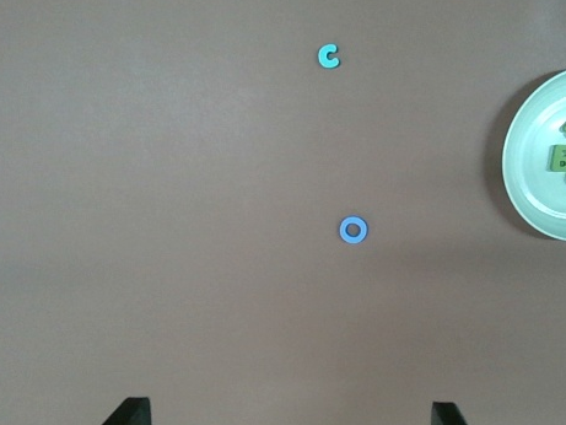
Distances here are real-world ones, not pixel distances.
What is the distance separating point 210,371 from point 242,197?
0.786 ft

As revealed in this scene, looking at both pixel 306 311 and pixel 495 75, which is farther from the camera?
pixel 306 311

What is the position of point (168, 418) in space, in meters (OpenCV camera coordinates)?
(-0.157, 0.284, 0.650)

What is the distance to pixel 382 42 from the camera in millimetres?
543

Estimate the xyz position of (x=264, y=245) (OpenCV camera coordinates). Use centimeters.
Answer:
(-2.2, 4.1, 59.6)

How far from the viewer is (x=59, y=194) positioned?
0.612m

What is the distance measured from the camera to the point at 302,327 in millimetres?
608

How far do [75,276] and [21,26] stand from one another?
0.301 metres

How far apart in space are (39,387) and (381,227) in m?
0.511

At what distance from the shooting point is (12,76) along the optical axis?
593 millimetres

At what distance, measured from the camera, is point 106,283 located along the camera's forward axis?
0.625 m

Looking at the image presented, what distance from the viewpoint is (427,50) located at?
539 mm

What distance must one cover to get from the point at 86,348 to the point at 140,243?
0.549 feet

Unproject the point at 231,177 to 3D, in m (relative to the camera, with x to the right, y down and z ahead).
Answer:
(-0.061, -0.041, 0.586)

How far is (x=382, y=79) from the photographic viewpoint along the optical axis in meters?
0.549

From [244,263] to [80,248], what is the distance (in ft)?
0.688

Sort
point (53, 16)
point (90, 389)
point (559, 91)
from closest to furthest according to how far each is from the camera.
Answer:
point (559, 91) < point (53, 16) < point (90, 389)

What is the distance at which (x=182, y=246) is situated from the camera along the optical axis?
0.607 m

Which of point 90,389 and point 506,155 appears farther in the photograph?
point 90,389

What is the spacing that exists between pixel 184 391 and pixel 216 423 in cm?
6.3

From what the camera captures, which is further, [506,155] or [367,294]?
[367,294]

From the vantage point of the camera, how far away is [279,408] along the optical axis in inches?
24.84

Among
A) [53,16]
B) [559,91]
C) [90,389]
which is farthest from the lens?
[90,389]
